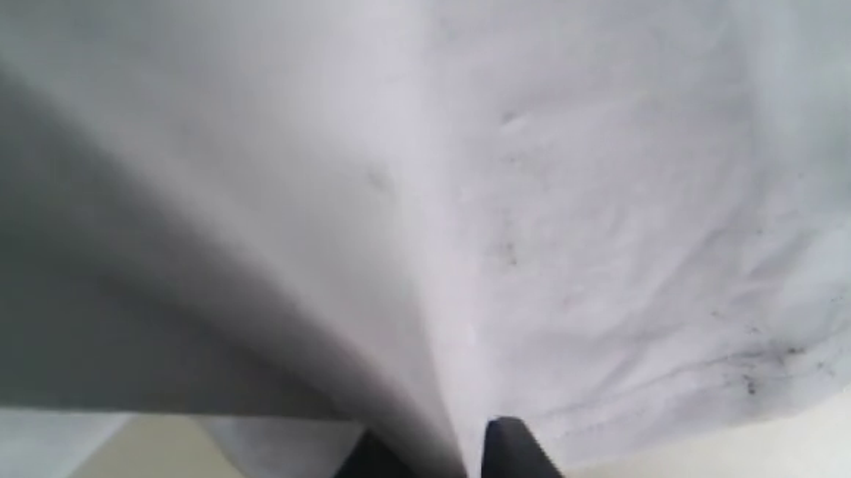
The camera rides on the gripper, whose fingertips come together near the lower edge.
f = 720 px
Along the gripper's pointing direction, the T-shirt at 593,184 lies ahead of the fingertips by 0.9 in.
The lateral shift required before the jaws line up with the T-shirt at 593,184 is 1.1 in right.
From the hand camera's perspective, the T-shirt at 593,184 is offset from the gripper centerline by 1.6 in up.
